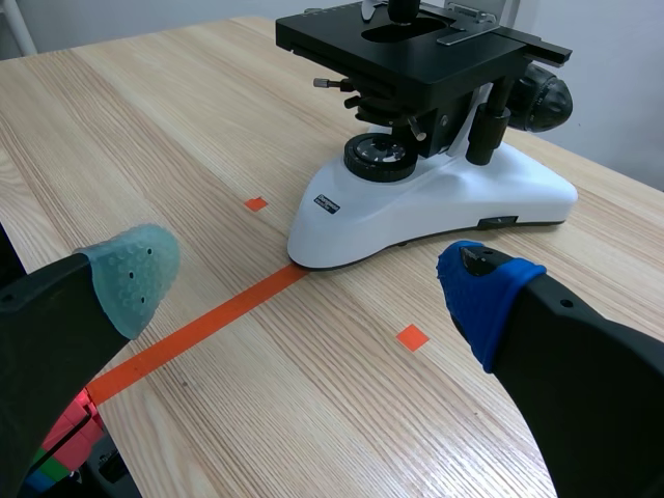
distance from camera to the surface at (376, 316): 333mm
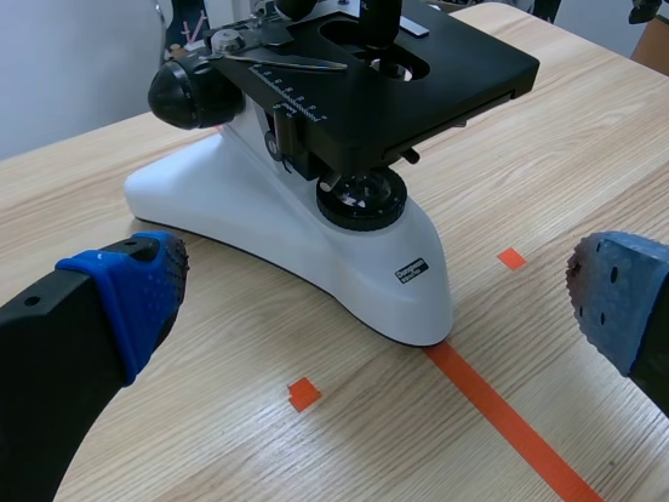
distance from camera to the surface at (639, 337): 91mm
